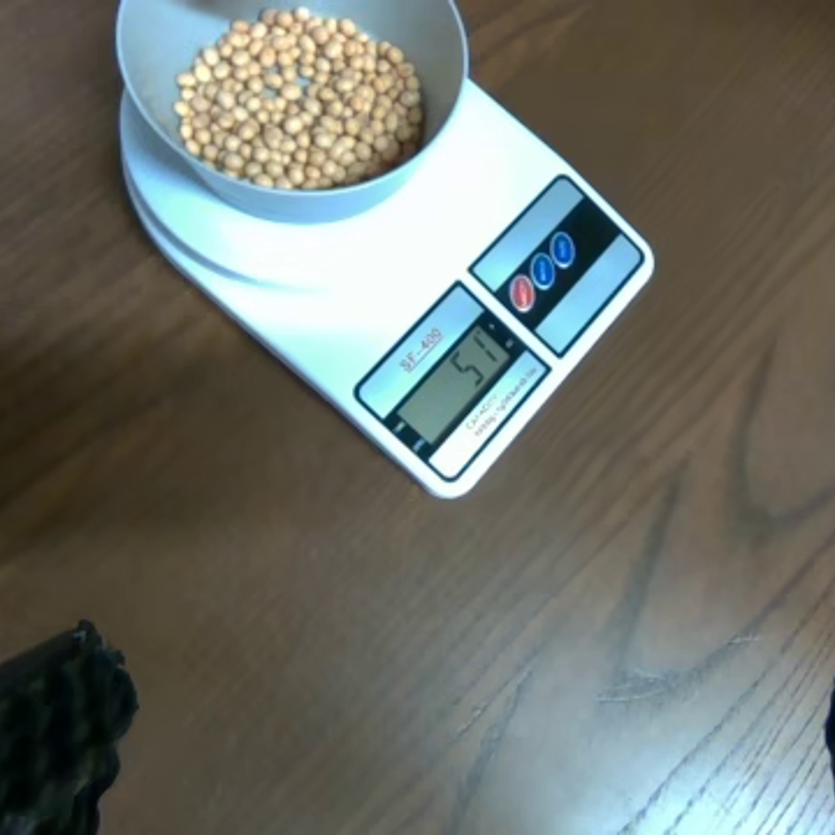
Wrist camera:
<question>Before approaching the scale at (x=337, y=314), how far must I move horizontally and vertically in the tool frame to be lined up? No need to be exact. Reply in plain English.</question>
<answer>Move 59 millimeters to the left and 24 millimeters down.</answer>
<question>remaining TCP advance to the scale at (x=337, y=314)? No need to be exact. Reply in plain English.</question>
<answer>220 millimeters more.</answer>
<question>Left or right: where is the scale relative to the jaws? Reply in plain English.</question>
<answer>From what I can see, left.</answer>
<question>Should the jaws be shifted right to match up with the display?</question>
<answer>No</answer>
